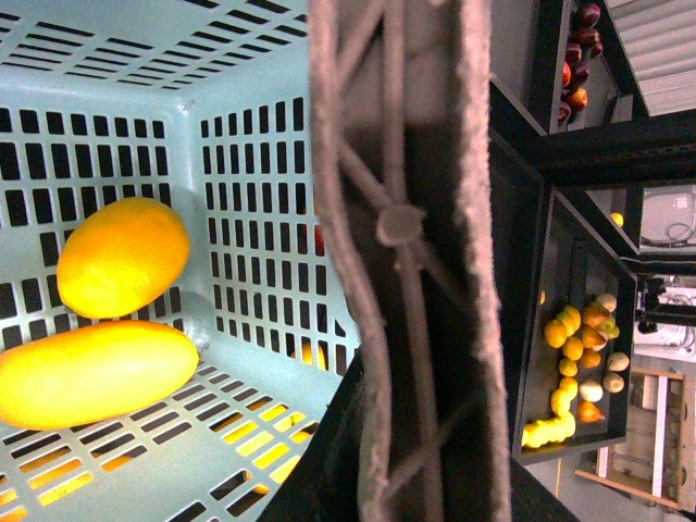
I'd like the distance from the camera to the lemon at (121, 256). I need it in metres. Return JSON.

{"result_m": 0.252}

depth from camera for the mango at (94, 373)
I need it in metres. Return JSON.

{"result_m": 0.249}

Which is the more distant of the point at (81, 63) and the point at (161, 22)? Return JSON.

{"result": "point at (81, 63)"}

